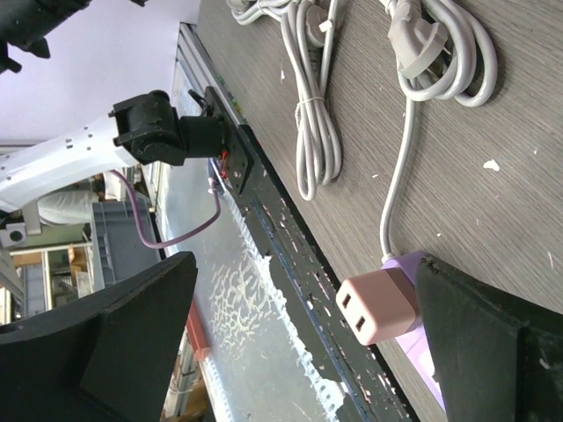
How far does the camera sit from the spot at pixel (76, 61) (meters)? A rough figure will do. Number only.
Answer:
0.74
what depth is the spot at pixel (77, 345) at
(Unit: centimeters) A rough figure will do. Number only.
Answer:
8
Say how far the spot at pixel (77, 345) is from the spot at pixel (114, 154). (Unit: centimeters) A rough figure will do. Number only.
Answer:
47
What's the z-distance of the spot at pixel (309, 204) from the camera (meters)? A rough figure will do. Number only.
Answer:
0.42
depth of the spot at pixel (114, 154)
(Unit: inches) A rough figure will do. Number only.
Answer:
20
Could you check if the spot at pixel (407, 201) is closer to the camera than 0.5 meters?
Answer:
yep
